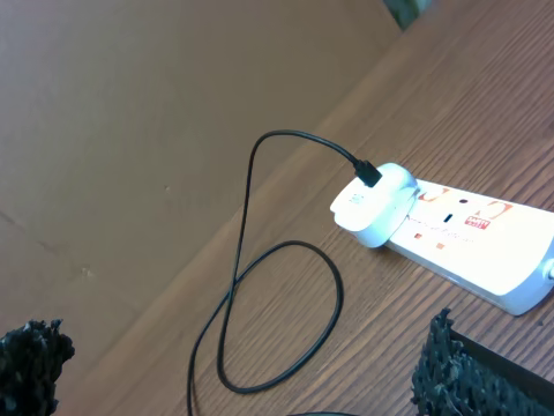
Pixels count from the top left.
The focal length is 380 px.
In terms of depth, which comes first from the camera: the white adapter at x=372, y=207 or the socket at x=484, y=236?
The socket

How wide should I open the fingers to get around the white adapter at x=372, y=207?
About 6.6 cm

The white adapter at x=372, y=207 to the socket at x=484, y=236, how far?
About 8.0 cm

